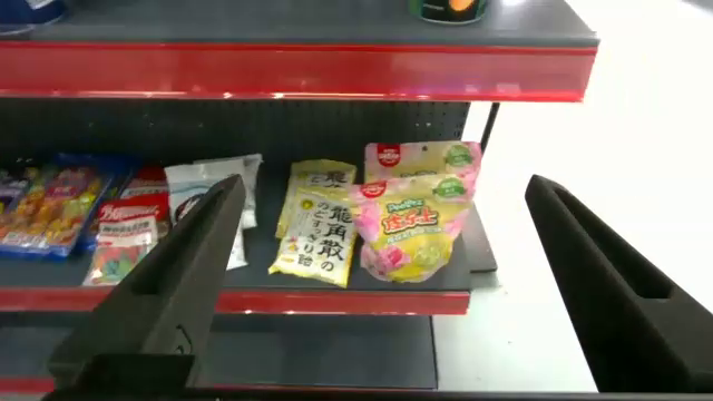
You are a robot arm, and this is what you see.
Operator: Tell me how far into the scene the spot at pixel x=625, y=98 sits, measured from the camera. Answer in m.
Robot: Roughly 1.784 meters
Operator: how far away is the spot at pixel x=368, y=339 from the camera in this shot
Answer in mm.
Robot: Roughly 944 millimeters
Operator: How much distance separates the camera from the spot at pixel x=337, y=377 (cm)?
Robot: Roughly 89.7 centimeters
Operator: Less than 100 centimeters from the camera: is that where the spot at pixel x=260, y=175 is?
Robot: Yep
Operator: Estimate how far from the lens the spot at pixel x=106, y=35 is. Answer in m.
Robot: Roughly 0.271 meters
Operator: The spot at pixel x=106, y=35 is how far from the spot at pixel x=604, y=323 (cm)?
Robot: Roughly 34.4 centimeters
